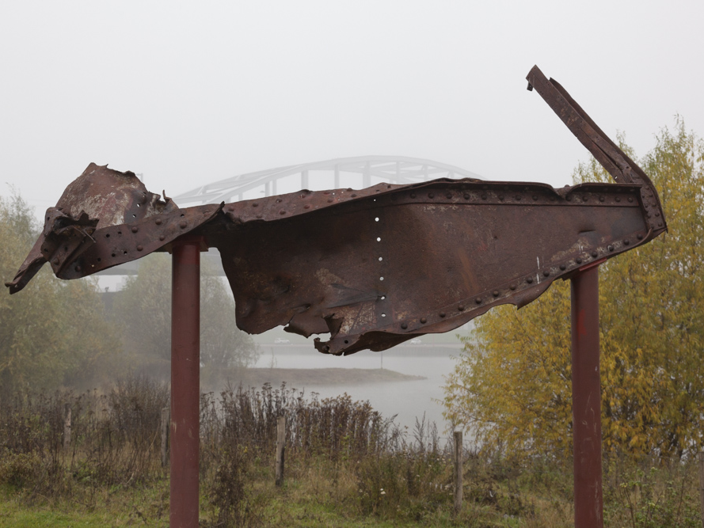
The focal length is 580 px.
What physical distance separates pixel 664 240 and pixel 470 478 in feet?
22.8

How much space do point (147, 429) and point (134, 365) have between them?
2075 centimetres

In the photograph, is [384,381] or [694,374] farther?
[384,381]

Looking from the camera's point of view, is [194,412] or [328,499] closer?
[194,412]

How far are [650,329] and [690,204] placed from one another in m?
2.93

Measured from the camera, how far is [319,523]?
8.30m

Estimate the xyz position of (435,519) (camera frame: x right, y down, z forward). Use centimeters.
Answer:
(123, 379, 864)

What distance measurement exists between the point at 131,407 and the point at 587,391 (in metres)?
12.3

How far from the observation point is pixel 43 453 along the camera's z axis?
10.3 metres

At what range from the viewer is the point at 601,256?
387 centimetres

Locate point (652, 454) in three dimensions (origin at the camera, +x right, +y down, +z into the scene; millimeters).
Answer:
(6336, 4020, 12311)

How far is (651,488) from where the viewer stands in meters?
8.78

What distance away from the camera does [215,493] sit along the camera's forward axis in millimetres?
8353

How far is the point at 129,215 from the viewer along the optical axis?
3866 mm

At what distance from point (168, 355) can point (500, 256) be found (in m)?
34.6

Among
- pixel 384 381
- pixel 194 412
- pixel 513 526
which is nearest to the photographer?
pixel 194 412

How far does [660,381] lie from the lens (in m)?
12.3

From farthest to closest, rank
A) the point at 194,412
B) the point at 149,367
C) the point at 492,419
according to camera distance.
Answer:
the point at 149,367 > the point at 492,419 > the point at 194,412

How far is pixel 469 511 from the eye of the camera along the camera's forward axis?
9022 millimetres

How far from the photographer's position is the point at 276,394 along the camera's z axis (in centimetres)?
1351

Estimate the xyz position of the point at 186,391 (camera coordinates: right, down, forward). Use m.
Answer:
(-1.08, 0.83, 3.81)

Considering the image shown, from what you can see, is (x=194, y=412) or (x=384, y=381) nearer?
(x=194, y=412)

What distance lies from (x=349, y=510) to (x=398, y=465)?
1147 millimetres
